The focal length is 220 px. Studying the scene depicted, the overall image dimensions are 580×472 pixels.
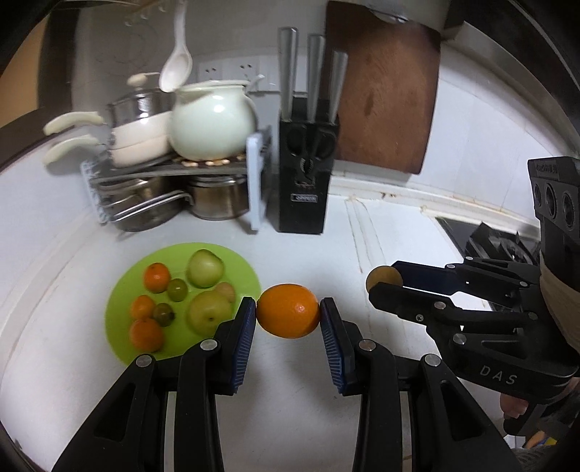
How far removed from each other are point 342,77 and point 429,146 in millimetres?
377

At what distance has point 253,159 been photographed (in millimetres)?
296

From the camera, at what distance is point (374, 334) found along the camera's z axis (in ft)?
0.801

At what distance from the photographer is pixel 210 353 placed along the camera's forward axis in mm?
72

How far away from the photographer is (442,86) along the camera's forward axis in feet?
1.084

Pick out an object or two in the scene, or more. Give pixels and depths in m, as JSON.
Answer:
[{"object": "black knife block", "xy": [306, 174], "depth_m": 0.338}, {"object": "metal rack", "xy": [174, 171], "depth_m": 0.314}, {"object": "green plate", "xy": [247, 265], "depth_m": 0.304}, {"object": "white teapot", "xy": [212, 125], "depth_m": 0.274}, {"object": "wooden cutting board", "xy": [384, 87], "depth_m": 0.348}]

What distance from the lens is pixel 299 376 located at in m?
0.205

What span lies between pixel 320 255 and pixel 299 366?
189mm

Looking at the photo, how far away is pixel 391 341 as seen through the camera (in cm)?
23.6

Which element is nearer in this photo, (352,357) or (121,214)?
(352,357)

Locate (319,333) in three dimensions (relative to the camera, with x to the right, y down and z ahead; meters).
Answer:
(0.038, 0.102, 0.247)

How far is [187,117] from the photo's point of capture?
262 mm

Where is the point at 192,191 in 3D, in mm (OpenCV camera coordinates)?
(-180, -105, 388)

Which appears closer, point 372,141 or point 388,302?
point 388,302

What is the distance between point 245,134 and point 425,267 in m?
0.302

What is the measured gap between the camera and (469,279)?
0.117 m

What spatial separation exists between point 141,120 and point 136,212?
174mm

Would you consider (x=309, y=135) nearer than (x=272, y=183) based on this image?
Yes
